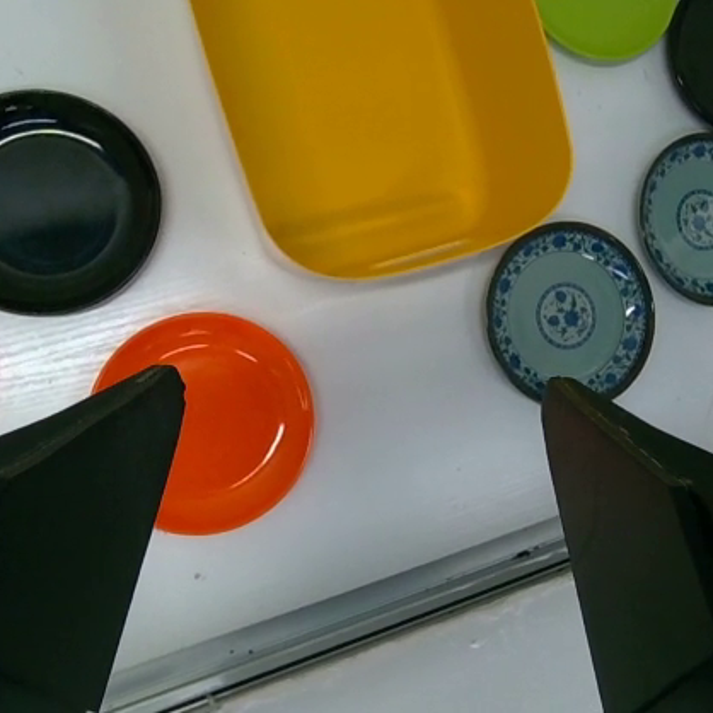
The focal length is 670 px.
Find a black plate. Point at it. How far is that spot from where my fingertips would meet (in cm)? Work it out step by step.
Where the fingertips would meet: pixel (358, 385), depth ~ 14.9 cm
Black plate: pixel (34, 193), depth ~ 44.7 cm
Forward = object depth - fingertip depth = 44.7 - 14.9 = 29.8 cm
Right of the fingertips ~ -22.9 cm
Down from the fingertips ~ -9.5 cm
Straight-line distance = sqrt(forward**2 + right**2 + down**2) = sqrt(29.8**2 + (-22.9)**2 + (-9.5)**2) = 38.8 cm
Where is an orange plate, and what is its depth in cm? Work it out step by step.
Position in the image: (246, 432)
Opposite edges: (171, 320), (260, 513)
Apparent span = sqrt((260 - 171)**2 + (513 - 320)**2) = 213 px
True span ~ 14.8 cm
Distance from the camera = focal length * true span / apparent span = 670 * 14.8 / 213 = 46.6 cm
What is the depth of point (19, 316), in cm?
44.5
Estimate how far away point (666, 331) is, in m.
0.57
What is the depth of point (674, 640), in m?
0.08
